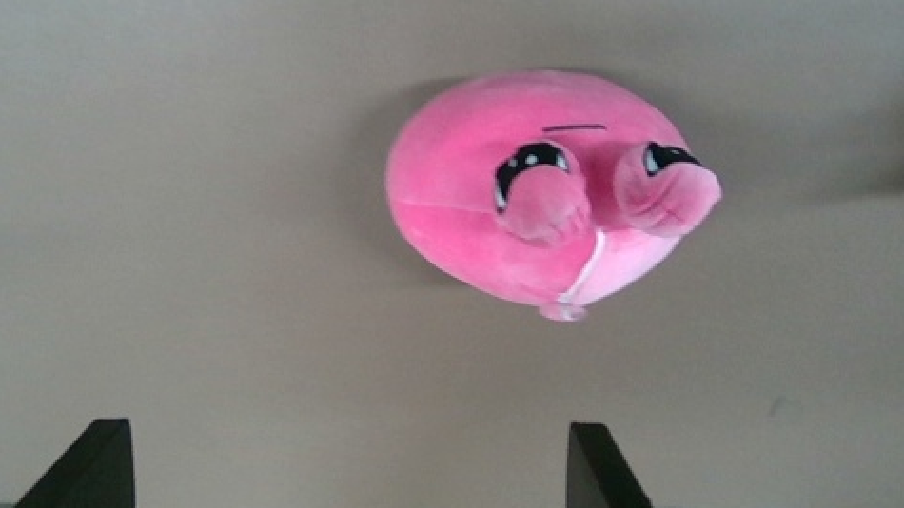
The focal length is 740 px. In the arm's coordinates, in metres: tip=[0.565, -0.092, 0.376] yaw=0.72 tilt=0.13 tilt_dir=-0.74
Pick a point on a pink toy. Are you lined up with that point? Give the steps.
Pink toy: pixel (545, 187)
Going straight down, the gripper lands at: (374, 157)
Error right in the image ≈ 0.084 m
Error up in the image ≈ 0.020 m (measured in the arm's xy plane; from this camera angle, the point appears below the landing spot)
Image right, in the arm's axes = (cos(yaw), sin(yaw)) = (cos(0.72), sin(0.72)) = (0.752, 0.659)
Image up, in the arm's axes = (-sin(yaw), cos(yaw)) = (-0.659, 0.752)
Move = error right × image right + error up × image up = 0.084 × (0.752, 0.659) + 0.020 × (-0.659, 0.752) = (0.050, 0.070) m
New position = tip + move = (0.565, -0.092) + (0.050, 0.070) = (0.615, -0.022) m
Distance to move = √(0.050² + 0.070²) = 0.086 m
Lined up (within 0.02 m)? 0.086 ≥ 0.02, so no
